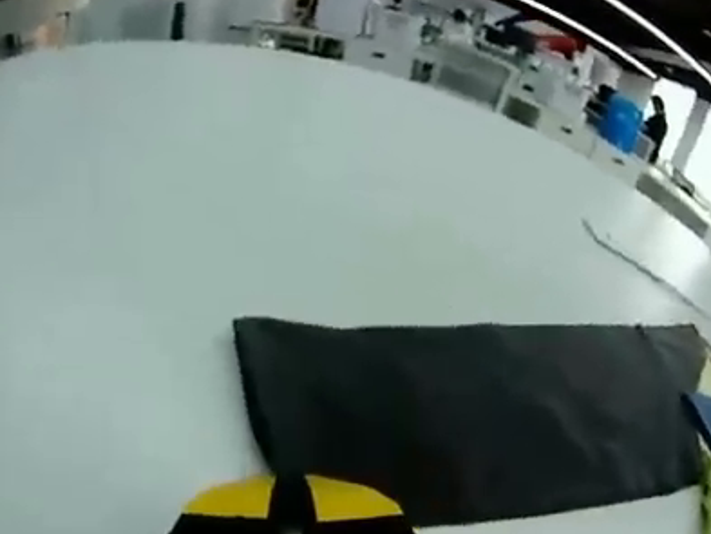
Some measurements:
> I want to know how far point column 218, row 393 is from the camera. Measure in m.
approximately 0.151 m
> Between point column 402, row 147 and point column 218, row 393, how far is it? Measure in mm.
approximately 368 mm
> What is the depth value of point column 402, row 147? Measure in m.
approximately 0.440 m
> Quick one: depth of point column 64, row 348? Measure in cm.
approximately 14.3 cm
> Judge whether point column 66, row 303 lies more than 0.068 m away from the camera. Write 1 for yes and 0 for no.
1
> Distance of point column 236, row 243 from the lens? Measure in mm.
approximately 231 mm
